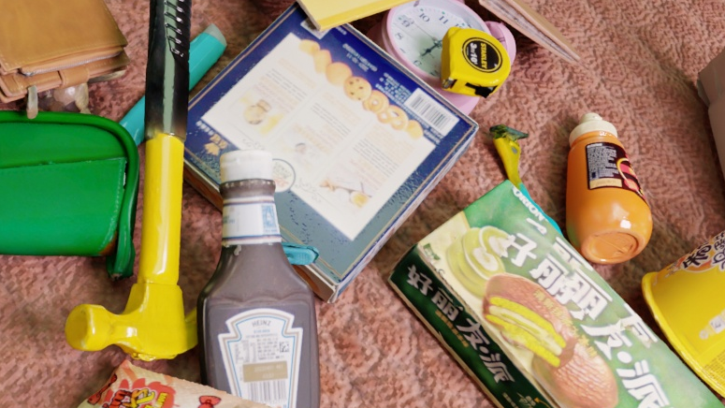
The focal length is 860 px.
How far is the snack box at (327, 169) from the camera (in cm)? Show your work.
Opposite edges: (228, 63), (406, 218)
Real span parallel to the image plane ≈ 18.5 cm
Span in pixels = √((406 − 228)² + (218 − 63)²) = 236 px
Distance = focal length × real span / span in pixels = 860 × 18.5 / 236 = 67.4 cm
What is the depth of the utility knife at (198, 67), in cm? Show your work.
Opposite edges: (221, 33), (129, 134)
Real span parallel to the image plane ≈ 11.2 cm
Span in pixels = √((221 − 129)² + (134 − 33)²) = 137 px
Distance = focal length × real span / span in pixels = 860 × 11.2 / 137 = 70.3 cm
